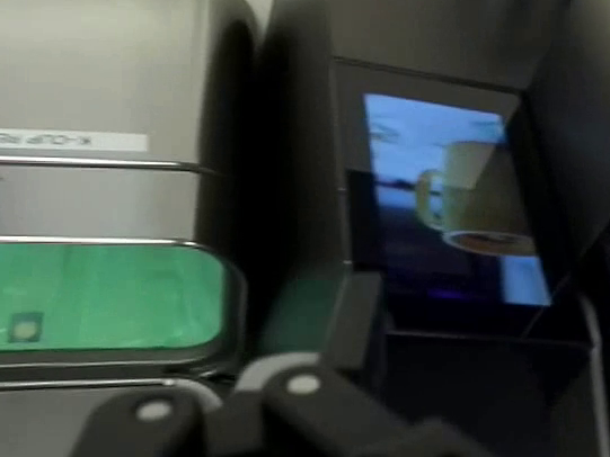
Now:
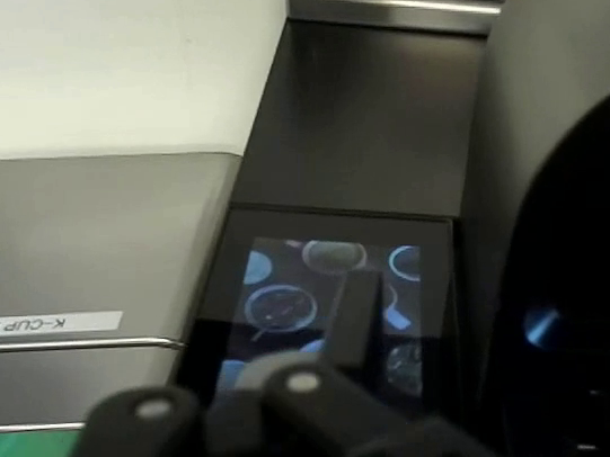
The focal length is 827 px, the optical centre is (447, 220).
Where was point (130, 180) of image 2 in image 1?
out of view
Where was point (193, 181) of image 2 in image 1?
[186, 4]
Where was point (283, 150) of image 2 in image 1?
[358, 6]
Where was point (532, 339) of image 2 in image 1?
out of view
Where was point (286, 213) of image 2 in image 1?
[382, 71]
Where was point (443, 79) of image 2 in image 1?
out of view
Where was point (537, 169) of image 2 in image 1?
out of view
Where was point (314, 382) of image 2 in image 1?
on the gripper
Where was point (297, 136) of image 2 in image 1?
out of view
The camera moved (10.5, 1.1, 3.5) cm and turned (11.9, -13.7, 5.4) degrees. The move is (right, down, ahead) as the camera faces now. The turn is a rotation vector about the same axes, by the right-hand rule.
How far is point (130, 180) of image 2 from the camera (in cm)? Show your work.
In image 1: out of view, so can't triangulate
Depth by eye ≈ 48.2 cm
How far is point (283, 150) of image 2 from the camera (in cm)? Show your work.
In image 1: (358, 6)
Lens distortion: small
With the camera's turn undone = (358, 6) rotated by (-11.9, 13.7, -5.4) degrees = (546, 182)
Parallax in x = 546 − 283 = 263 px
Pixels from centre = 546 − 447 = 99 px
Depth = (focal length × move right − pixels from centre × move ahead) ÷ parallax = (827 × 10.5 − 99 × 3.5) ÷ 263 = (8683.5 − 346.5) ÷ 263 = 8337 ÷ 263 = 31.7 cm
